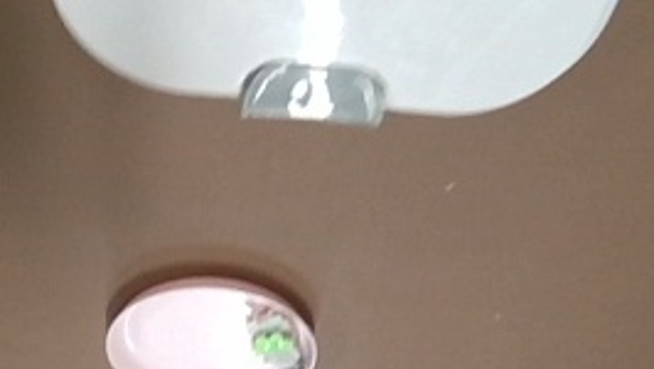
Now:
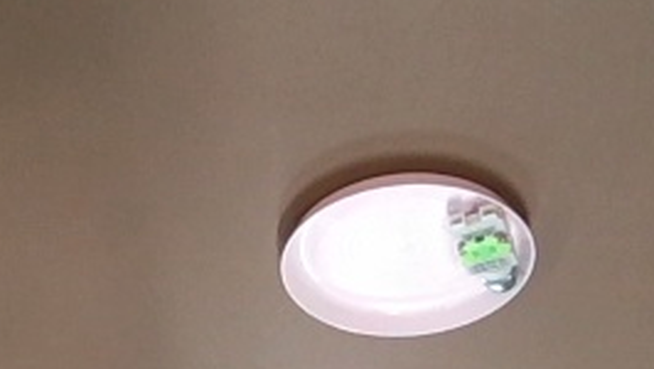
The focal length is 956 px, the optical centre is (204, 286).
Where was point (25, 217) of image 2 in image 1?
out of view
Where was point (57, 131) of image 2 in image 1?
out of view
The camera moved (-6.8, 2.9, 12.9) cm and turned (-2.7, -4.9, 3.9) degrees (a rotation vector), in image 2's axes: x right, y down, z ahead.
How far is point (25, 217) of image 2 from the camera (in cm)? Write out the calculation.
Match in image 1: out of view, so can't triangulate
Depth by eye ≈ 69.7 cm
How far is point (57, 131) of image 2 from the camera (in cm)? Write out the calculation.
Match in image 1: out of view, so can't triangulate
Depth by eye ≈ 62.3 cm
